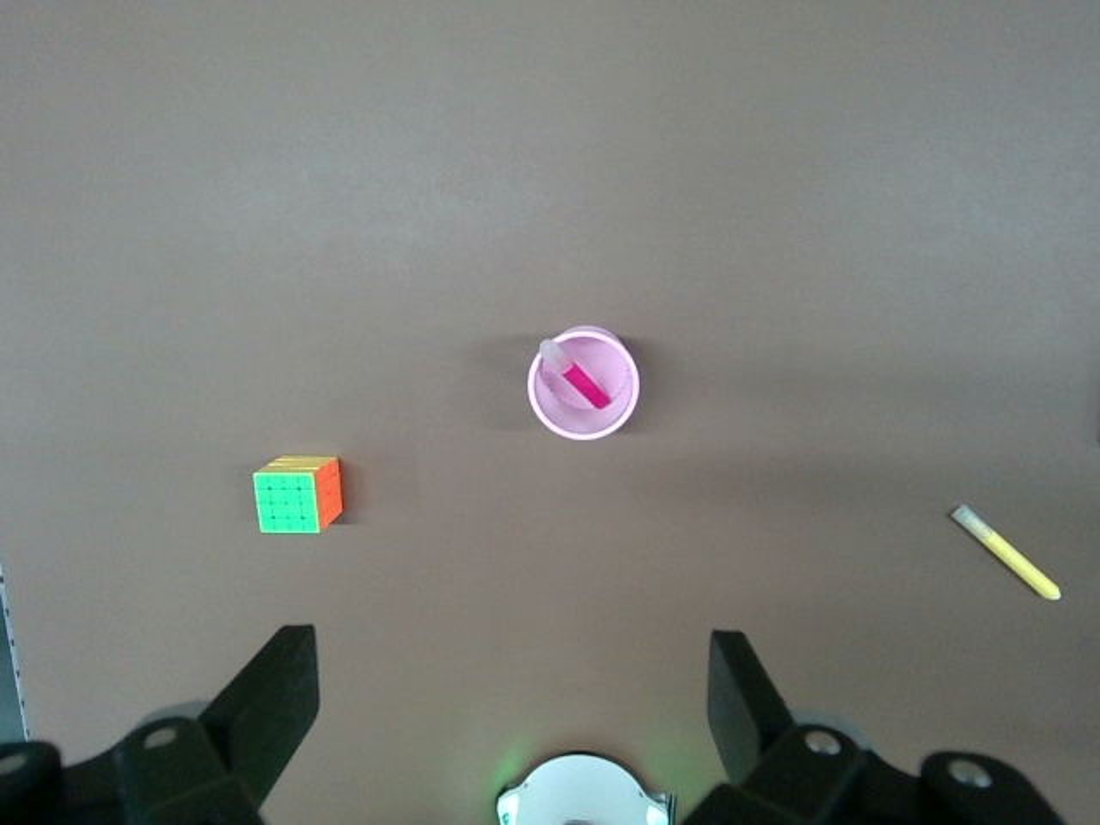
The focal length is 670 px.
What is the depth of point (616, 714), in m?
0.71
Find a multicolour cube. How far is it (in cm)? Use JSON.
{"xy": [299, 499], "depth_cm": 62.0}
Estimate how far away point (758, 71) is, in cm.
56.5
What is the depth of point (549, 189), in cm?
60.0
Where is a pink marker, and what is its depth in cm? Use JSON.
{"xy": [556, 360], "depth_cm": 53.2}
